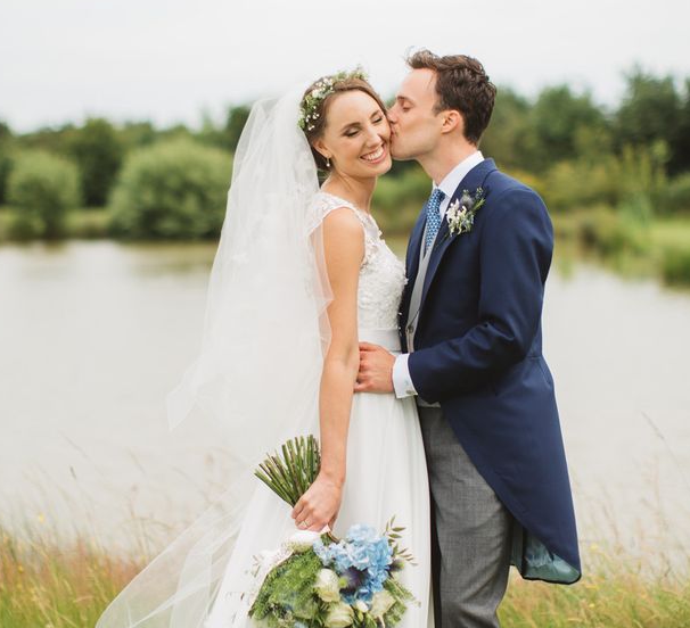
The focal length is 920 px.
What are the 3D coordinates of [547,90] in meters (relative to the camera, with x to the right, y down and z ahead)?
(8.11, -8.99, 37.17)

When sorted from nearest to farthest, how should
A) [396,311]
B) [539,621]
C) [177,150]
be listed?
1. [396,311]
2. [539,621]
3. [177,150]

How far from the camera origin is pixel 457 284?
271cm

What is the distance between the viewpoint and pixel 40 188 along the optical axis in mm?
36236

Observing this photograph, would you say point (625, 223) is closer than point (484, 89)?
No

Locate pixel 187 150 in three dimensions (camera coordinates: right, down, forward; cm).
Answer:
(-636, -659, 3682)

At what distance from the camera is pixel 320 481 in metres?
2.63

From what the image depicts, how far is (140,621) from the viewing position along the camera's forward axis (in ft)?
10.1

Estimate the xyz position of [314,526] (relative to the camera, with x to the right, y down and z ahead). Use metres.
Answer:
(-0.09, 0.60, 2.60)

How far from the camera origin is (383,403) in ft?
9.01

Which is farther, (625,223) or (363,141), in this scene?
(625,223)

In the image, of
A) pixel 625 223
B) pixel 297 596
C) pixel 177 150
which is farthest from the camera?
pixel 177 150

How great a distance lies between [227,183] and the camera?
3528 centimetres

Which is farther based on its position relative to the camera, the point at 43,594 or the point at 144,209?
the point at 144,209

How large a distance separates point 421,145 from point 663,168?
87.9 ft

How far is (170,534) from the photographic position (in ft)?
18.1

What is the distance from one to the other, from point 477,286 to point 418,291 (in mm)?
201

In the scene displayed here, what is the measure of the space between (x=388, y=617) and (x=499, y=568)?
443mm

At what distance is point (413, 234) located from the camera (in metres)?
3.06

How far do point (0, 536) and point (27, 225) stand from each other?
34913mm

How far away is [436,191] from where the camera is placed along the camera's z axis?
2888mm

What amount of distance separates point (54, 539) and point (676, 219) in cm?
2318

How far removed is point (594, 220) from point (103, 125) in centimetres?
2454
